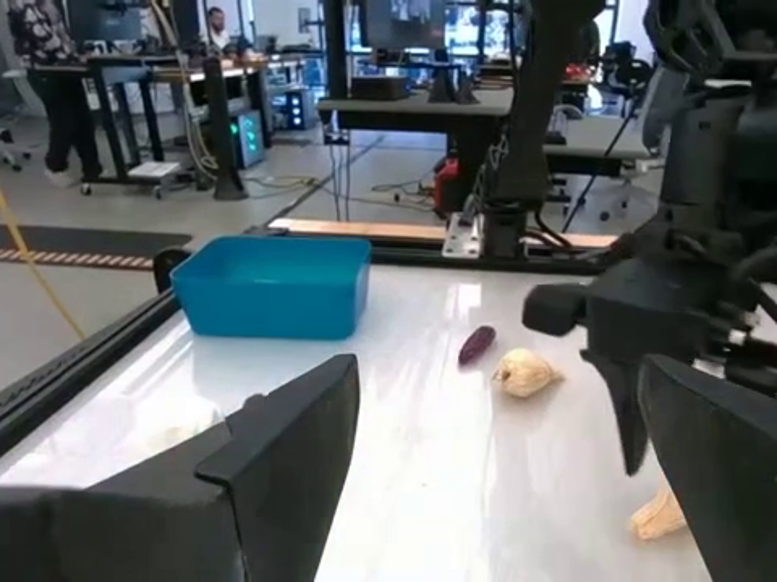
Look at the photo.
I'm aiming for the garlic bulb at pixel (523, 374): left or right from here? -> Right, judging by the image.
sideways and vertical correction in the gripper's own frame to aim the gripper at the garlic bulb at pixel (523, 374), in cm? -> Move 4.6 cm right and 15.6 cm down.
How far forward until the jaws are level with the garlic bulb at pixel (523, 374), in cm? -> Approx. 29.5 cm.
